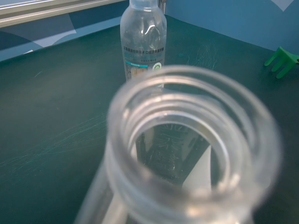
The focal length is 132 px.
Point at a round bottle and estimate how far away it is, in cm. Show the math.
Pixel: (143, 40)
Edges: (120, 40), (166, 40)
Size in pixels = 166 - 120 = 46 px
Real size ≈ 5.6 cm
Depth = focal length × real size / size in pixels = 132 × 5.6 / 46 = 16.1 cm
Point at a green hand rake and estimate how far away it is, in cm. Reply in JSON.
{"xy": [285, 61], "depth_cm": 30.2}
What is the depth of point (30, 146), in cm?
19.4
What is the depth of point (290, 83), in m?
0.307
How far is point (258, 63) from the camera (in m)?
0.348
